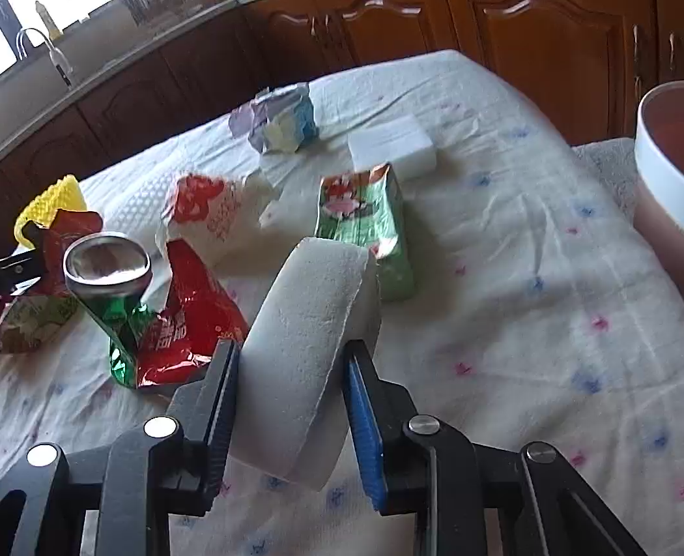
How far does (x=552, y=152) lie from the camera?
23.9 cm

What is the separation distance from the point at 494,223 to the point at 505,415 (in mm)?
114

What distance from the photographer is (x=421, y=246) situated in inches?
8.82

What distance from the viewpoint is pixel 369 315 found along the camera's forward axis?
0.130 metres

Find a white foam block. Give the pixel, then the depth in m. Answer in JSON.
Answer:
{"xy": [305, 328], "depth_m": 0.120}

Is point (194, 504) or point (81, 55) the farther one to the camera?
point (81, 55)

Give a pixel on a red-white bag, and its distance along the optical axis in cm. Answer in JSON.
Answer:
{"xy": [207, 211], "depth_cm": 24.7}

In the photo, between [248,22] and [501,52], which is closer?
[501,52]

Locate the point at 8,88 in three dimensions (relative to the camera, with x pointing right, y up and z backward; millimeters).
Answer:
(-1403, 799, -1122)

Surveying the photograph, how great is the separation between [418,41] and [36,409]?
98.9 cm

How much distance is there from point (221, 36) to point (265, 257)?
135.2 cm

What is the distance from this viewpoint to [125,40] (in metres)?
1.313

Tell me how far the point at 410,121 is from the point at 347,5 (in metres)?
0.848

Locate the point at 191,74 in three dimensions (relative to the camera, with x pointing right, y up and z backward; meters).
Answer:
(-0.526, 0.731, -1.235)

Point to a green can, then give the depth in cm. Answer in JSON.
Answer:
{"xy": [109, 276], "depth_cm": 17.0}

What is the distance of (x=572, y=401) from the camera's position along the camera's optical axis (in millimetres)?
138

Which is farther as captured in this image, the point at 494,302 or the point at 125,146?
the point at 125,146

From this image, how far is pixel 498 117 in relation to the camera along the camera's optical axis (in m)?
0.283

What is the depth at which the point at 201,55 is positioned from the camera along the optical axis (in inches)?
48.01

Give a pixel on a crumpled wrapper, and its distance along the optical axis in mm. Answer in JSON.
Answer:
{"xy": [279, 120], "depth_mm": 316}

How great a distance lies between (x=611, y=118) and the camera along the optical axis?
0.599 metres

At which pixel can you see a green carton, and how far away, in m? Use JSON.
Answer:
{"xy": [367, 224], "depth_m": 0.210}
